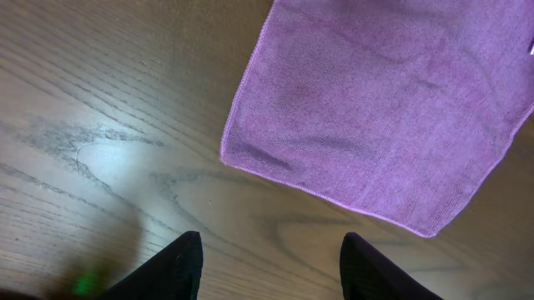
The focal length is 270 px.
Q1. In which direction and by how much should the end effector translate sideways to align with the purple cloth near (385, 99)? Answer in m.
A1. Estimate: 0.115 m to the right.

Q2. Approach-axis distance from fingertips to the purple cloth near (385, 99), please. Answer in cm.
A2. 19.0 cm more.

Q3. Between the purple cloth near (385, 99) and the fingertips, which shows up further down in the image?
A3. In the image, the fingertips appear further down.

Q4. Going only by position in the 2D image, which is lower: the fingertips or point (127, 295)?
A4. In the 2D image, point (127, 295) appears lower than the fingertips.

